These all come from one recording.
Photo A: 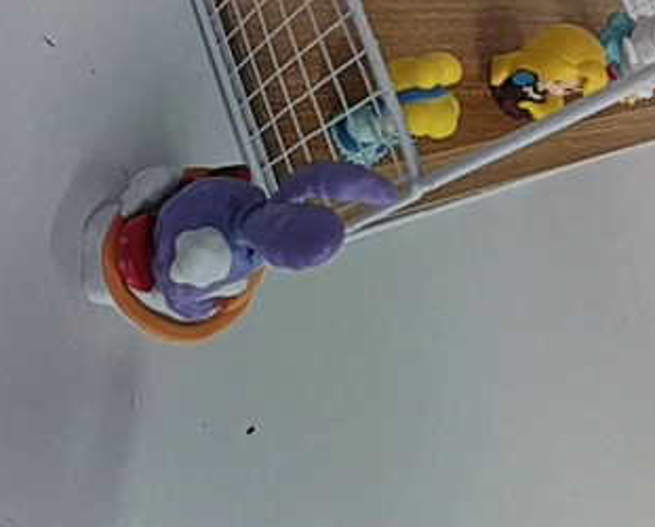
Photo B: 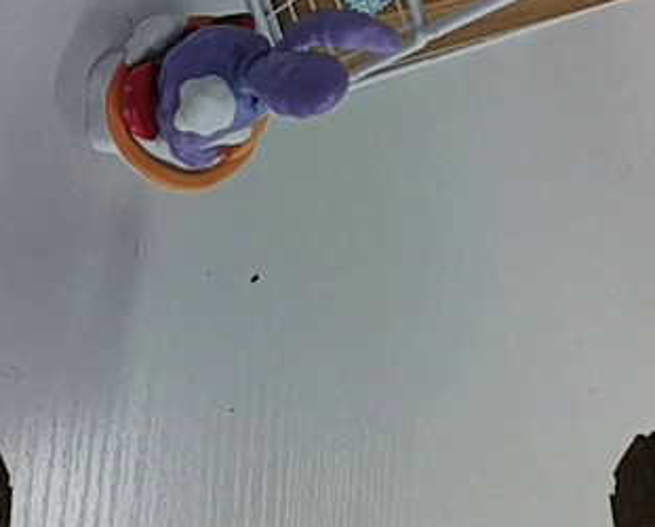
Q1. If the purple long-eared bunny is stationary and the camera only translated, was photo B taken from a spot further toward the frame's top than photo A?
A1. no

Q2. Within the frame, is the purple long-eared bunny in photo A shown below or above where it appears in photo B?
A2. below

